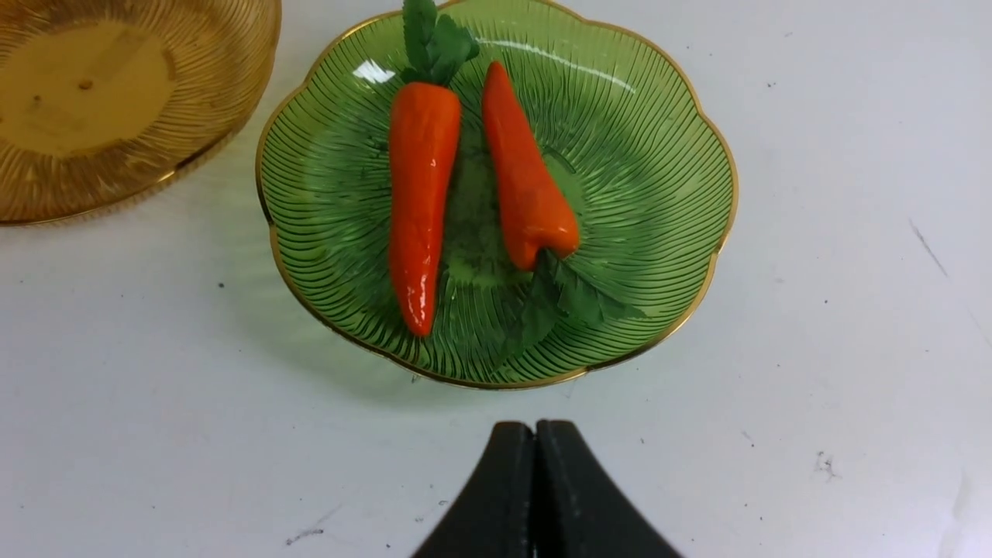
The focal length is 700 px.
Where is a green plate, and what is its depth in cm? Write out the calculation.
Location: (658, 179)
Opposite edges: (279, 107), (712, 275)
Size in pixels = √((712 - 279)² + (275 - 107)²) = 464 px
True size ≈ 24.5 cm
Depth = focal length × true size / size in pixels = 700 × 24.5 / 464 = 37.0 cm
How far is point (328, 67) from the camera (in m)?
0.398
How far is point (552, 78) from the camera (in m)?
0.432
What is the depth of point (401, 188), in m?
0.372
